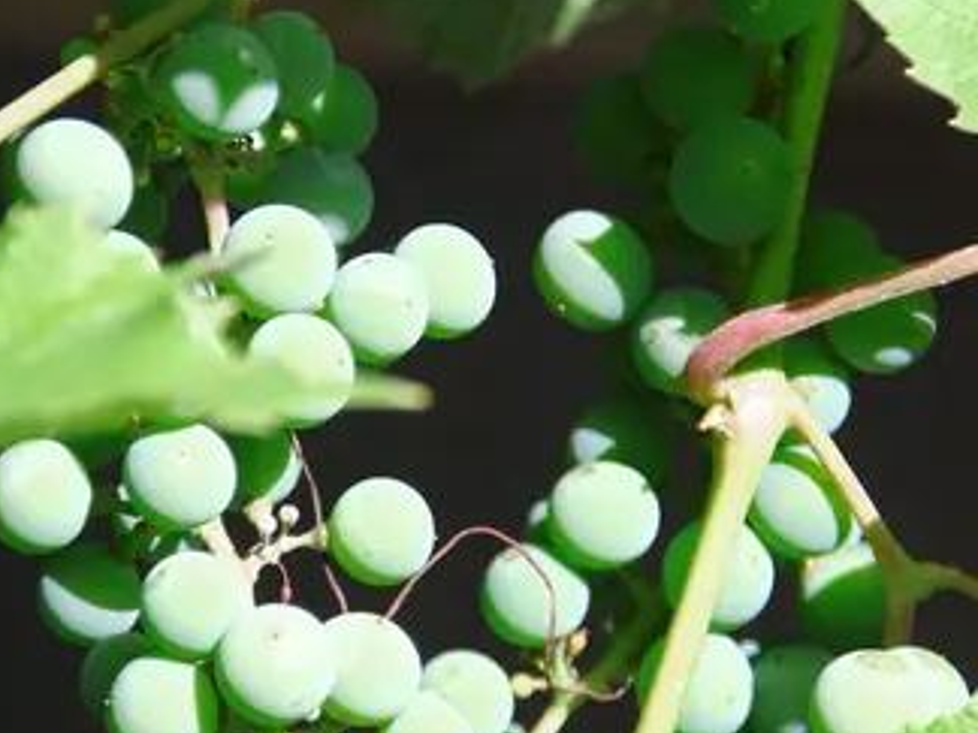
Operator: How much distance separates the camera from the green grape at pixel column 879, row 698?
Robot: ~0.389 m
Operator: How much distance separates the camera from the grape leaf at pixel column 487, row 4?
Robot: ~0.498 m
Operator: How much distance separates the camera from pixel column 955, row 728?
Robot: ~0.375 m
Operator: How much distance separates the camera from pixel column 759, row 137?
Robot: ~0.414 m
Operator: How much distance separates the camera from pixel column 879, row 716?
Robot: ~0.389 m
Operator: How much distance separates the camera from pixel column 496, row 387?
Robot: ~0.607 m
